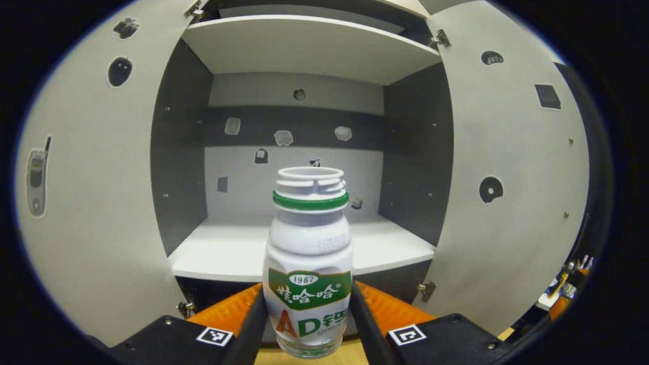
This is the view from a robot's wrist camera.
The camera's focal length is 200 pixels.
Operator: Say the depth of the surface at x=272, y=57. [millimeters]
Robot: Roughly 366 millimeters
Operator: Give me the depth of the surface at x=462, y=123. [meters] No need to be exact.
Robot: Roughly 0.27 meters
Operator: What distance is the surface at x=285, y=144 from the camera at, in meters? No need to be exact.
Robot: Roughly 0.49 meters
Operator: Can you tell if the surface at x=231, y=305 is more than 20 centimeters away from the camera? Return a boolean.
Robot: False
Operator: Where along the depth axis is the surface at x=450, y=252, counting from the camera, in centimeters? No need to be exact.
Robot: Roughly 28 centimeters
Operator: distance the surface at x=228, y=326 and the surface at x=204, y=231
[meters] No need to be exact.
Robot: Roughly 0.36 meters
